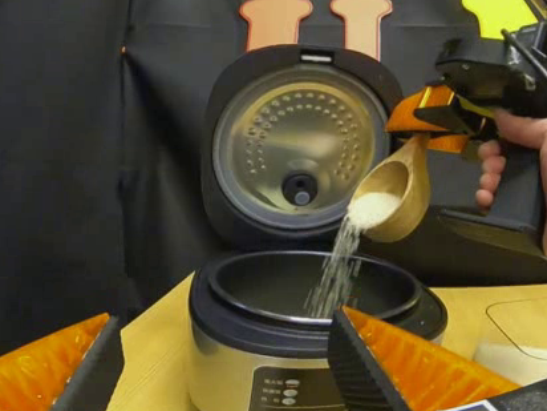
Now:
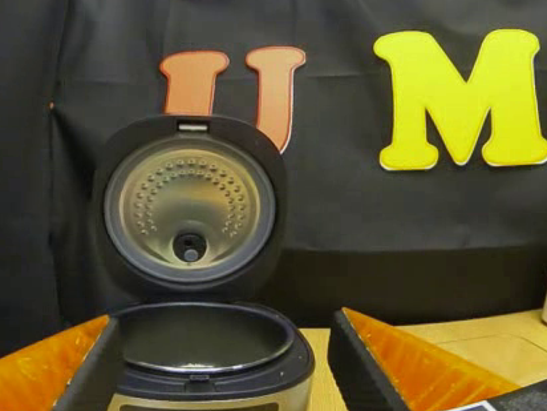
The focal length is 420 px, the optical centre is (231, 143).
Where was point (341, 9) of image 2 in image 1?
out of view
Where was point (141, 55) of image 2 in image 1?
[219, 0]
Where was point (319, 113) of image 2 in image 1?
[408, 62]
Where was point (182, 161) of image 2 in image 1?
[300, 94]
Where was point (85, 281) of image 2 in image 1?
[154, 237]
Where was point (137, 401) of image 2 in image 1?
[276, 354]
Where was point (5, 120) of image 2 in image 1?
[77, 66]
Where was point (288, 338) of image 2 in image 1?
[415, 291]
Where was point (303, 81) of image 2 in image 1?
[390, 30]
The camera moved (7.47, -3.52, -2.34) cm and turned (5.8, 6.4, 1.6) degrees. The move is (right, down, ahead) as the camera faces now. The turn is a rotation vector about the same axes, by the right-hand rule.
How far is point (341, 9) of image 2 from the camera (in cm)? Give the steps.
Match in image 1: out of view, so can't triangulate
Depth ≈ 81.6 cm
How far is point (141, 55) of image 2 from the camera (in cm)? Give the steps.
Match in image 1: (219, 0)
Lens distortion: too large to triangulate
Depth ≈ 95.9 cm
